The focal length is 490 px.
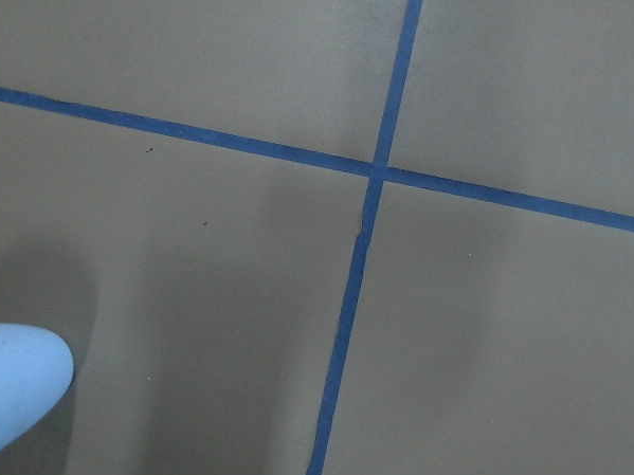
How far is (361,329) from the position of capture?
331 mm

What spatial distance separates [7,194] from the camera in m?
0.345

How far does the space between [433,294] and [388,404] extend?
8.0 centimetres

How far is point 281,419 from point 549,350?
0.611 ft

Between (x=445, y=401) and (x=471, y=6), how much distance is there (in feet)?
0.893

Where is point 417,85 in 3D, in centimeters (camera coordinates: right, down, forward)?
(7.0, -10.6, 33.7)

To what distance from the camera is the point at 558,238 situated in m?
0.329

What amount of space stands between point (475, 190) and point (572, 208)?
66 millimetres

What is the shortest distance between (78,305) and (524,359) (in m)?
0.305

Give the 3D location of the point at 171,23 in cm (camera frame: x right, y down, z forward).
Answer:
(-10.2, -15.1, 34.6)

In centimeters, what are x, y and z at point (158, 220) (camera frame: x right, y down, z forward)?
(-11.0, -1.2, 34.0)

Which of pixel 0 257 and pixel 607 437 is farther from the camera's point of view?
pixel 0 257

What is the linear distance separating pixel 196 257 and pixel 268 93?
12.4 centimetres

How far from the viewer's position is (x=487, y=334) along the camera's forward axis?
0.328 m

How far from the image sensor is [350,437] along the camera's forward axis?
1.077 feet

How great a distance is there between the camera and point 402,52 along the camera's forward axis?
33.9cm

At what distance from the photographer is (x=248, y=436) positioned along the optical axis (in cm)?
33.1

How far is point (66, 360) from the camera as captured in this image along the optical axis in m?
0.324

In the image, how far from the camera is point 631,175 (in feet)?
1.079
